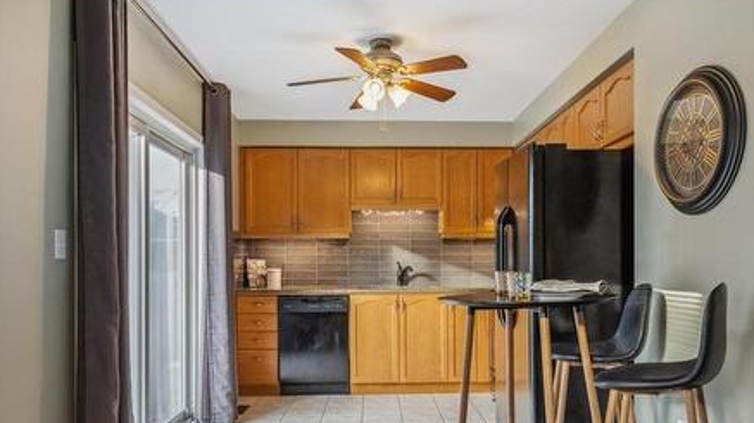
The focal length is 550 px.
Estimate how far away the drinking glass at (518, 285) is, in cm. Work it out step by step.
Endpoints: (519, 271), (519, 300)
Actual size ≈ 11.3 cm
Apparent size = 300 − 271 = 29 px
Distance from the camera = focal length × actual size / apparent size = 550 × 11.3 / 29 = 214.3 cm
